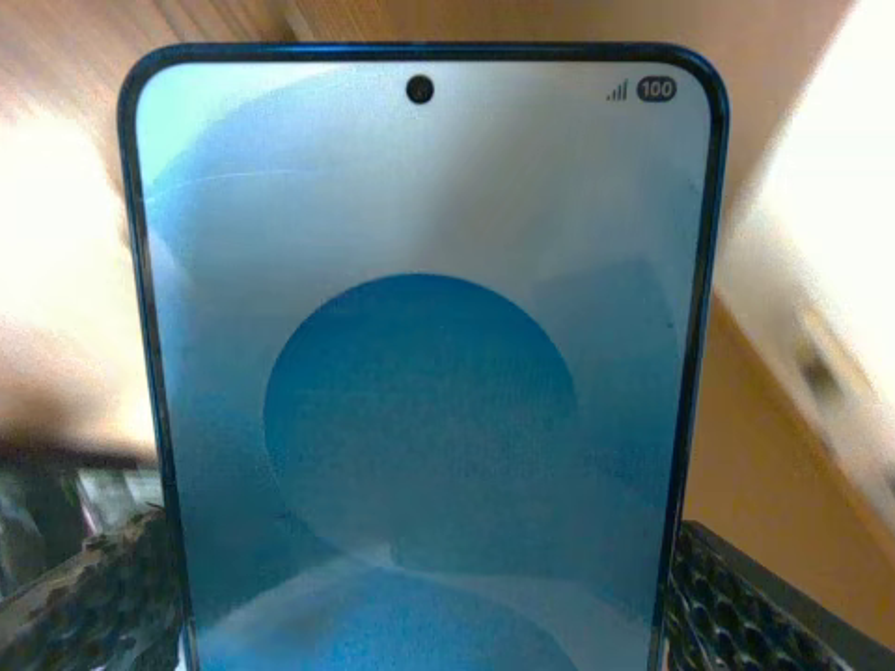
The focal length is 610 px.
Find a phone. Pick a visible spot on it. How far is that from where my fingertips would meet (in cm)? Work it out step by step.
Where the fingertips would meet: at (429, 550), depth ≈ 9.5 cm
Phone: at (424, 207), depth ≈ 7.6 cm
Forward = object depth − fingertip depth = 7.6 − 9.5 = -1.9 cm
Right of the fingertips ≈ 0.0 cm
Down from the fingertips ≈ -5.0 cm
Distance = √(forward² + right² + down²) = √((-1.9)² + 0.0² + (-5.0)²) = 5.3 cm
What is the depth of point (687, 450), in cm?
8.5
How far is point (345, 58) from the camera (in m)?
0.072
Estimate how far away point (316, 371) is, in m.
0.083
